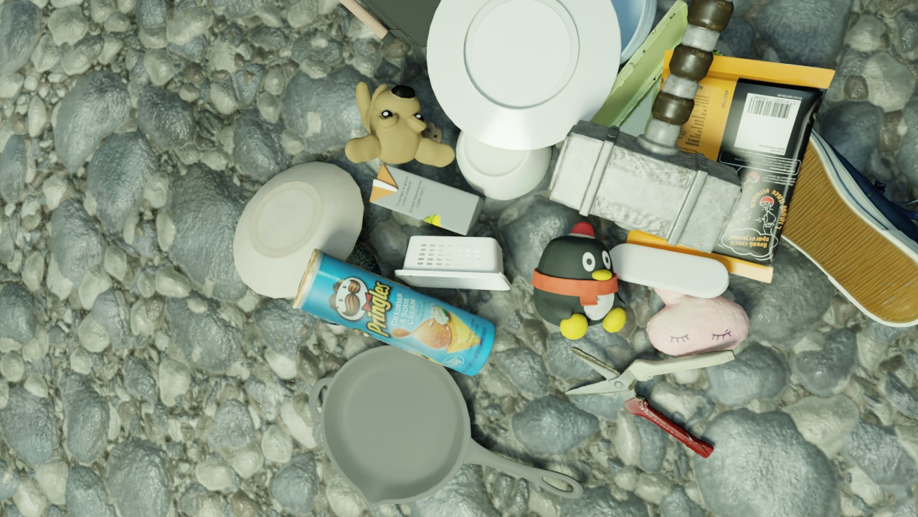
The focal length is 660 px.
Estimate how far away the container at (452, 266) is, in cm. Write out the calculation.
Opposite edges: (395, 274), (507, 279)
True size parallel to the image plane ~ 13.5 cm
Size in pixels = sqrt((507 - 395)**2 + (279 - 274)**2) = 112 px
Distance from the camera = focal length * true size / size in pixels = 660 * 13.5 / 112 = 79.6 cm
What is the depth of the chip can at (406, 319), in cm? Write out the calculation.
Opposite edges: (303, 277), (489, 354)
True size parallel to the image plane ~ 23.4 cm
Size in pixels = sqrt((489 - 303)**2 + (354 - 277)**2) = 201 px
Distance from the camera = focal length * true size / size in pixels = 660 * 23.4 / 201 = 76.8 cm
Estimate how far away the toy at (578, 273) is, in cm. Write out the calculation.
Opposite edges: (581, 221), (610, 332)
True size parallel to the image plane ~ 12.9 cm
Size in pixels = sqrt((610 - 581)**2 + (332 - 221)**2) = 115 px
Distance from the camera = focal length * true size / size in pixels = 660 * 12.9 / 115 = 74.0 cm
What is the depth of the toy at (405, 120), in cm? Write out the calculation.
Opposite edges: (344, 150), (454, 151)
True size parallel to the image plane ~ 13.0 cm
Size in pixels = sqrt((454 - 344)**2 + (151 - 150)**2) = 110 px
Distance from the camera = focal length * true size / size in pixels = 660 * 13.0 / 110 = 78.0 cm
